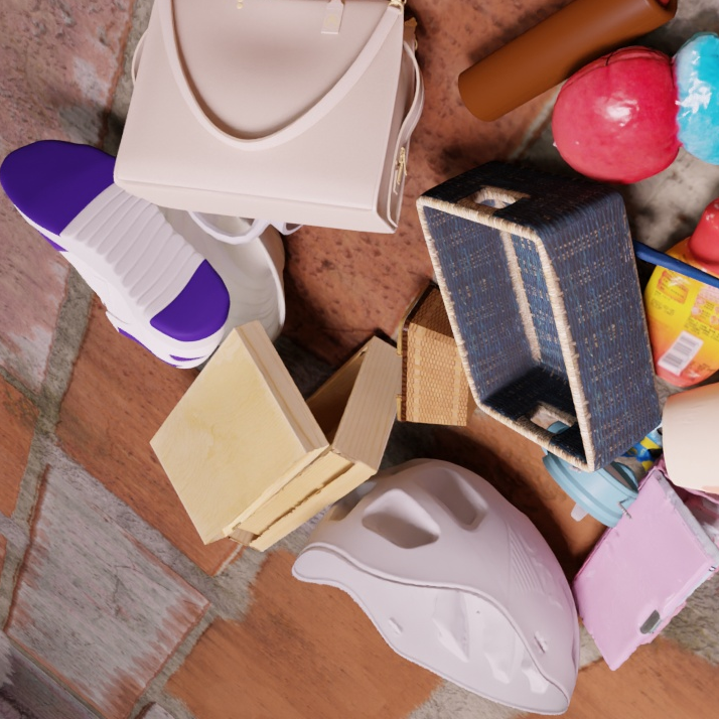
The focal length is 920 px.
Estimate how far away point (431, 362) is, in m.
0.737
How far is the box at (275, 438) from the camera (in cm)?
85.3
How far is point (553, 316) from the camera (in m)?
0.608
